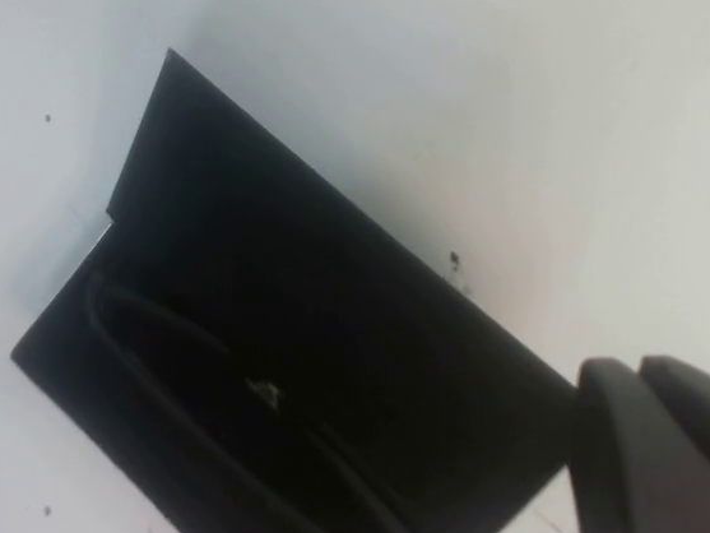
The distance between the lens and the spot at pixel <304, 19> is 33 cm.
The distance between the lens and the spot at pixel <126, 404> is 27 cm.
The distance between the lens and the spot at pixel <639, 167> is 27 cm.
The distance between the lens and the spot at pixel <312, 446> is 26 cm.
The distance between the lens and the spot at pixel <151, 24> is 35 cm.
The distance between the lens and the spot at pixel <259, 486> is 26 cm.
